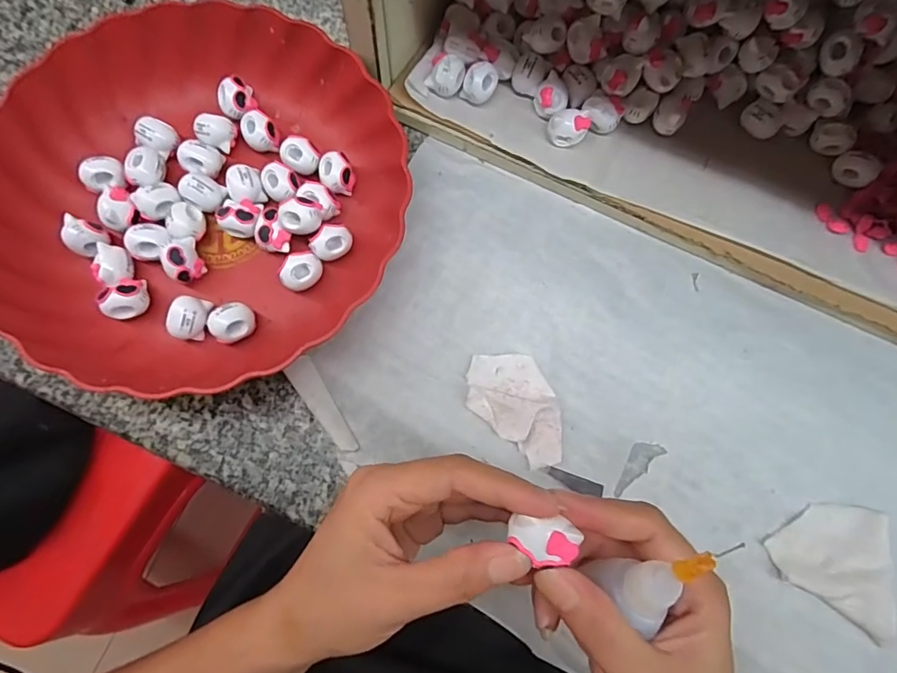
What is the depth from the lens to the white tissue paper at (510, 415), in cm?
29.5
